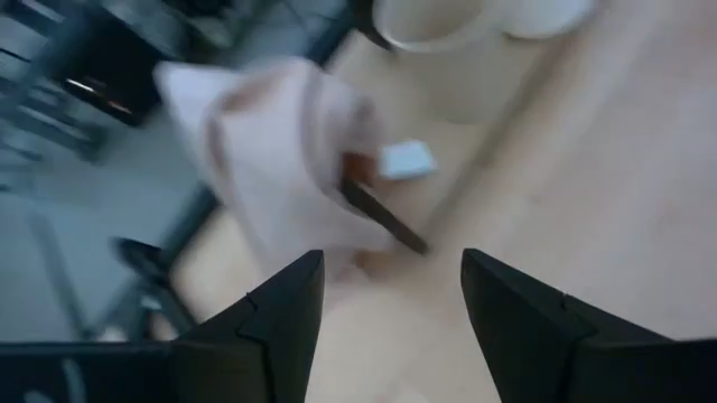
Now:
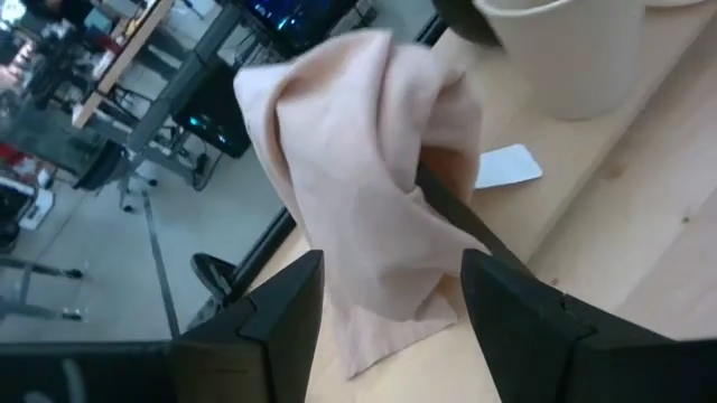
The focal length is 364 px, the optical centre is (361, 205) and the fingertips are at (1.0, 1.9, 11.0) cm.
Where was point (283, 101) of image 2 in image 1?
[225, 114]
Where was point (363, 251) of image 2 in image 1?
[296, 238]
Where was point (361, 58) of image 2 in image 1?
[292, 87]
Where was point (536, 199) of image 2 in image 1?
[428, 183]
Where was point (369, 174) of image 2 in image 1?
[301, 180]
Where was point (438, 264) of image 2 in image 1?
[354, 245]
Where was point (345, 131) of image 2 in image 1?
[280, 146]
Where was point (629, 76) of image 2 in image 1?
[493, 91]
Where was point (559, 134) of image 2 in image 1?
[446, 132]
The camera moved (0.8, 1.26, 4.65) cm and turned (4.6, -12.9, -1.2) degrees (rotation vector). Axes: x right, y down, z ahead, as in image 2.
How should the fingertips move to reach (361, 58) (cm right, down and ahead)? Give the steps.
Same point in image 1: (292, 87)
Lens distortion: small
Without the rotation = (292, 87) rotated by (-4.6, 12.9, 1.2) degrees = (377, 120)
Shift in y = 120 − 58 = 62 px
Pixels from centre = 120 − 205 = -85 px
Depth = (focal length × move down − pixels from centre × move ahead) ÷ shift = (364 × 1.26 − (-85) × 4.65) ÷ 62 = (458.64 − (-395.25)) ÷ 62 = 853.89 ÷ 62 = 13.8 cm
Right of the camera = (x − centre x) × depth ÷ focal length = (361 − 361) × 13.8 ÷ 364 = 0.0 cm
Down from the camera = (y − centre y) × depth ÷ focal length = (58 − 205) × 13.8 ÷ 364 = -5.6 cm
From the fingertips = (right, down, depth) − fingertips = (0.0, -5.6, 13.8) − (1.0, 1.9, 11.0) = (-1.0, -7.5, 2.8) cm
Is that point where the fingertips would close? no
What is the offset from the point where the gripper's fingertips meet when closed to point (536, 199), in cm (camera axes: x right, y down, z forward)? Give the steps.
Same point in image 1: (428, 183)
Lens distortion: small, but the parallax is too slight for a reliable depth
Depth by eye ≈ 24.1 cm
Right of the camera = (x − centre x) × depth ÷ focal length = (536 − 361) × 24.1 ÷ 364 = 11.6 cm
Down from the camera = (y − centre y) × depth ÷ focal length = (199 − 205) × 24.1 ÷ 364 = -0.4 cm
From the fingertips = (right, down, depth) − fingertips = (11.6, -0.4, 24.1) − (1.0, 1.9, 11.0) = (10.6, -2.3, 13.1) cm
Is that point where the fingertips would close? no
